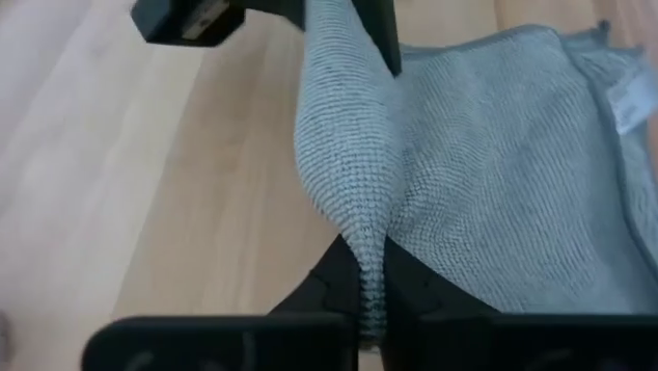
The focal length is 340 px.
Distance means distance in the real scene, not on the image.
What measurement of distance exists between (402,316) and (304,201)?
10.4cm

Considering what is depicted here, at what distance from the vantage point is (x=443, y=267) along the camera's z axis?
0.132 metres

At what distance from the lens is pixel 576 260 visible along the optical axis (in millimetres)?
125

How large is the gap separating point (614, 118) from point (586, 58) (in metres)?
0.036

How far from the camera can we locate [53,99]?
0.254 metres

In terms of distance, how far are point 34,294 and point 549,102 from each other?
10.89 inches

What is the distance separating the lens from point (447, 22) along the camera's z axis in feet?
0.649

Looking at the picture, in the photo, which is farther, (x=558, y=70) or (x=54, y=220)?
(x=54, y=220)

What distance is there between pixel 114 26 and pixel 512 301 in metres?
0.342

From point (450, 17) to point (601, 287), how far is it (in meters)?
0.161

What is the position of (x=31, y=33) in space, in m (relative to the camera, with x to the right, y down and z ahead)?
(-0.270, -0.138, 0.306)

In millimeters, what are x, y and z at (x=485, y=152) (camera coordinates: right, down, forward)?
(71, -15, 151)

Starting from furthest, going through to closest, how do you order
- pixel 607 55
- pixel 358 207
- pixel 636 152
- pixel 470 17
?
1. pixel 470 17
2. pixel 607 55
3. pixel 636 152
4. pixel 358 207

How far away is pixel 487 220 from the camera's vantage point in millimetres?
138

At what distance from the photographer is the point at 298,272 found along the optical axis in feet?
0.492

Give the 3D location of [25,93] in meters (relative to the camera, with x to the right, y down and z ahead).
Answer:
(-0.240, -0.073, 0.266)

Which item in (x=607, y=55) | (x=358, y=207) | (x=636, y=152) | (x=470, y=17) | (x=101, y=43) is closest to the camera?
(x=358, y=207)

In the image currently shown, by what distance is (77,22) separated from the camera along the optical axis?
29.8 cm

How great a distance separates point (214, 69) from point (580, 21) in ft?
0.712

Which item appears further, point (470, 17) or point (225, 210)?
point (470, 17)

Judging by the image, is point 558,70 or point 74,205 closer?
point 558,70

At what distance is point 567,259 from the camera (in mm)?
125

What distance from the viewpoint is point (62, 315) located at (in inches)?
6.61
